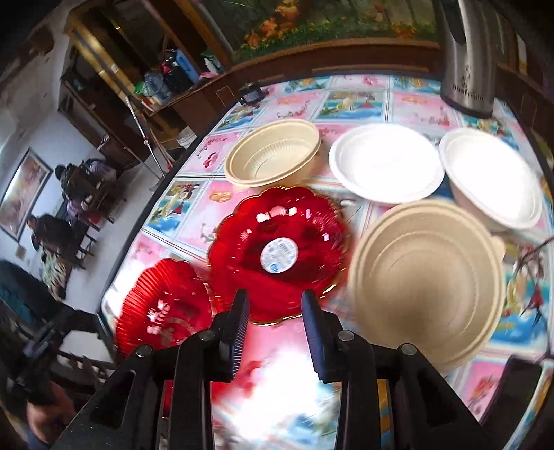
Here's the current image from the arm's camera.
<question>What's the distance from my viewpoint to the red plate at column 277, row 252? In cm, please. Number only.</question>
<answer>23.0</answer>
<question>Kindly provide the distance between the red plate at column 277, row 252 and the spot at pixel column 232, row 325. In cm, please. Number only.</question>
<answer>15.0</answer>
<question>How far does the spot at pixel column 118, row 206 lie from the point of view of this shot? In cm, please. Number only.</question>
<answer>267.2</answer>
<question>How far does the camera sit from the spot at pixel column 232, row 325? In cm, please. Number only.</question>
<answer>8.3</answer>
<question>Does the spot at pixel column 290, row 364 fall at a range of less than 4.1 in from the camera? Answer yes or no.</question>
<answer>No.</answer>
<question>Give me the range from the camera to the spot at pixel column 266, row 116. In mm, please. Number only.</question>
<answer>422</answer>
